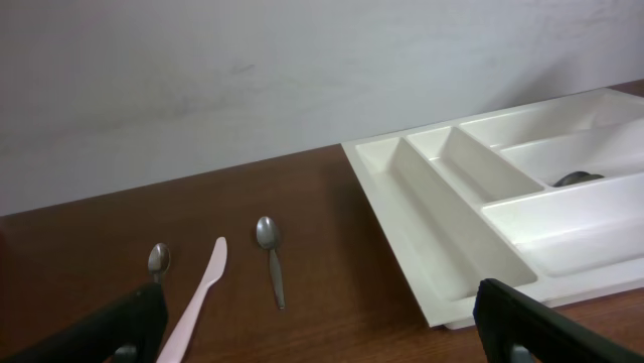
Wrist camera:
[request] Say which is more distant from the camera: the spot at (556, 40) or the spot at (152, 26).
[reply] When the spot at (556, 40) and the spot at (152, 26) are compared by camera distance, the farther is the spot at (556, 40).
[request] Say which is more distant from the camera: the spot at (235, 76) or the spot at (396, 277).
[reply] When the spot at (235, 76) and the spot at (396, 277) are compared by camera distance, the farther is the spot at (235, 76).
[request] Say which is more distant from the camera: the spot at (372, 312) or the spot at (300, 166).
[reply] When the spot at (372, 312) and the spot at (300, 166) are compared by camera distance, the farther is the spot at (300, 166).
